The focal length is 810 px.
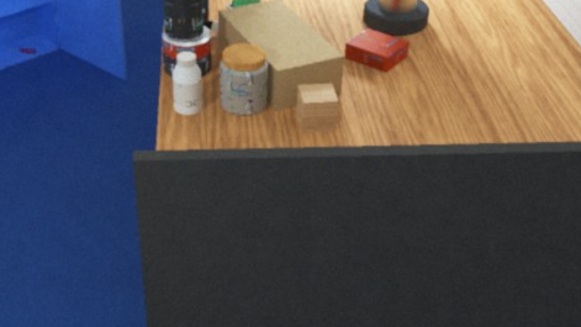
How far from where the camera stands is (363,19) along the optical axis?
1.589 meters

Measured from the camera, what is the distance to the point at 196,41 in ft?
4.451

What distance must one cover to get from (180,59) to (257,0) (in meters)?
0.372

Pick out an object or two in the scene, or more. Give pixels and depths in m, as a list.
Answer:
- can (183,3): 1.311 m
- box (376,49): 1.438 m
- jar (243,79): 1.259 m
- bottle (186,84): 1.268 m

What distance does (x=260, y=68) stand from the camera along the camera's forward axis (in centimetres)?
126.8

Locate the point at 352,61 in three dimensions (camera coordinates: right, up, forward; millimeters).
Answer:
(109, 183, 1465)

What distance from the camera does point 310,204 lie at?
3.259 ft

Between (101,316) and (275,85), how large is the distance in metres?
0.872

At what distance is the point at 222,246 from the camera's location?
102.0 centimetres

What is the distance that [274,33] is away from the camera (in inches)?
54.20

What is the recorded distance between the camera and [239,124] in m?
1.285

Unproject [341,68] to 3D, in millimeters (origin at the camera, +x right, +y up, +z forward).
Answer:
(82, 155, 1334)

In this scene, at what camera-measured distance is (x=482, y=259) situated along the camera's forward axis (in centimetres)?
107.6
